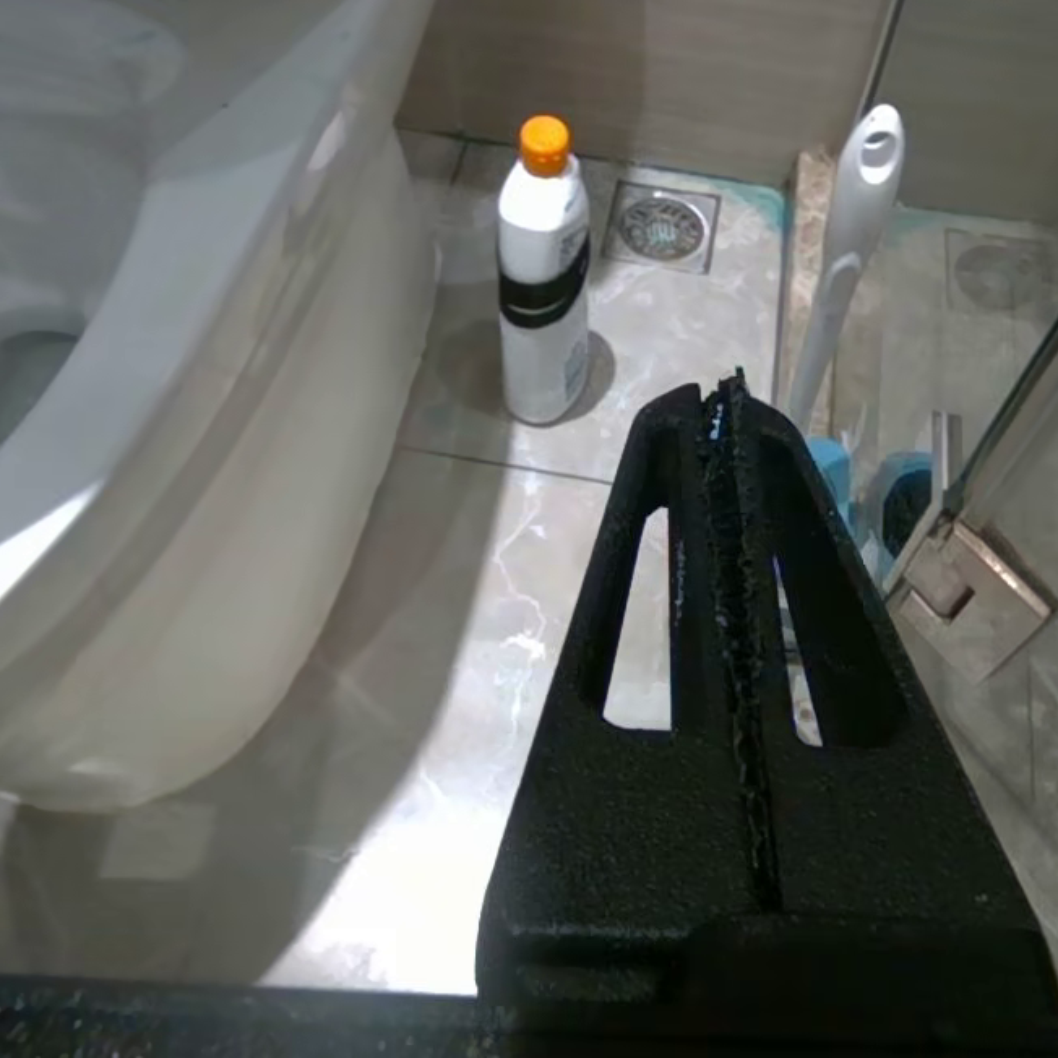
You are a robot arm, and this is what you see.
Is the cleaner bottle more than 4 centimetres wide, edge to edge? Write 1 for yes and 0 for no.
1
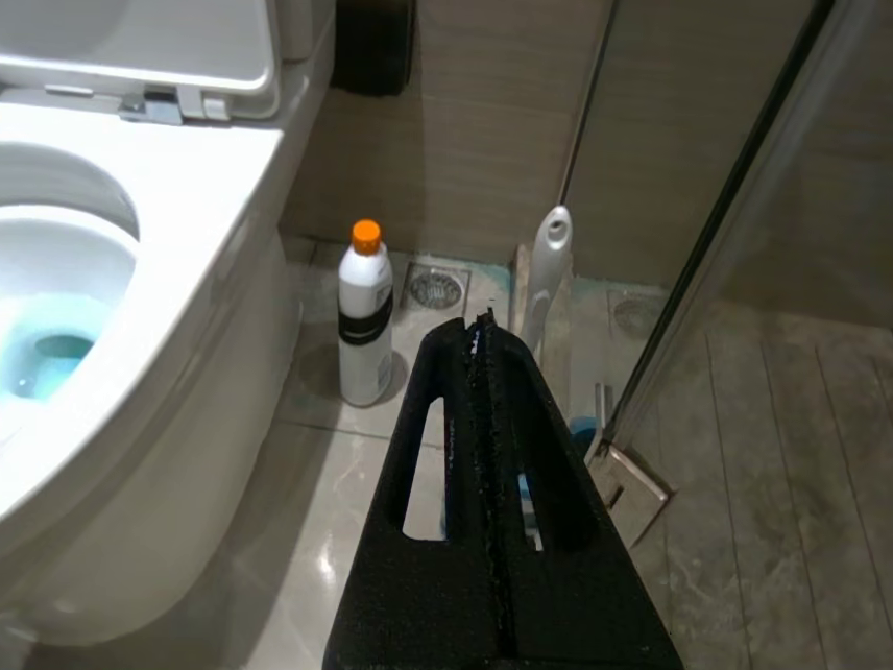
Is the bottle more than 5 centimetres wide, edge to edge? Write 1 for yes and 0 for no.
1
